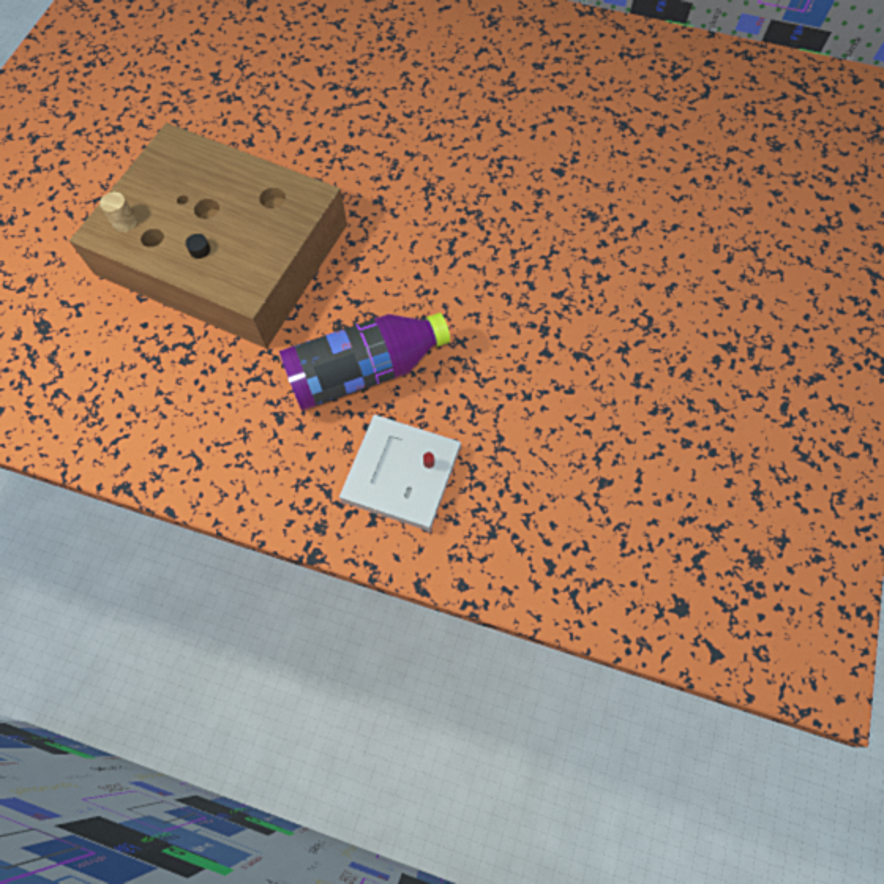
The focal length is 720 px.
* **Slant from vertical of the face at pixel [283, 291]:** 1 degree
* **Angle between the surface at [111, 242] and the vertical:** 90 degrees
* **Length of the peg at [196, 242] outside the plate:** 1.2 cm
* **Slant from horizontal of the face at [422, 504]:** 0 degrees
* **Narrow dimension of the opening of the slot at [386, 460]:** 1.3 cm
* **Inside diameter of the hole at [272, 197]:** 2.7 cm
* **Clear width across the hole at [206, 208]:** 2.6 cm
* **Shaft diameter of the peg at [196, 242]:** 2.1 cm
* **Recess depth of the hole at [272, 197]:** 1.5 cm
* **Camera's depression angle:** 67 degrees
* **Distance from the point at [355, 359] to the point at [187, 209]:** 24.6 cm
